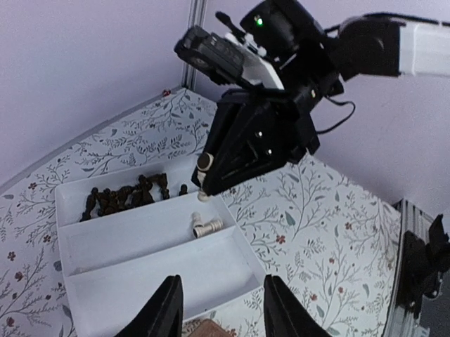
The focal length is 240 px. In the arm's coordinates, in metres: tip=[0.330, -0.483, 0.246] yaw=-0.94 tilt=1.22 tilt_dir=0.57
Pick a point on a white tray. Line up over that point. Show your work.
White tray: at (219, 268)
Where the gripper would land: (191, 328)
Gap right in the picture: about 0.036 m
Gap up in the picture: about 0.094 m
Picture right, in the arm's axes = (cos(yaw), sin(yaw)) = (cos(-0.94), sin(-0.94)) = (0.590, -0.808)
Picture up, in the arm's axes = (-sin(yaw), cos(yaw)) = (0.808, 0.590)
Move = gap right * picture right + gap up * picture up = 0.036 * (0.590, -0.808) + 0.094 * (0.808, 0.590) = (0.097, 0.026) m
Target = tip + move = (0.330, -0.483) + (0.097, 0.026) = (0.427, -0.457) m
Length of the move = sqrt(0.097^2 + 0.026^2) = 0.100 m
Lined up before moving (within 0.02 m)? 0.100 >= 0.02, so no
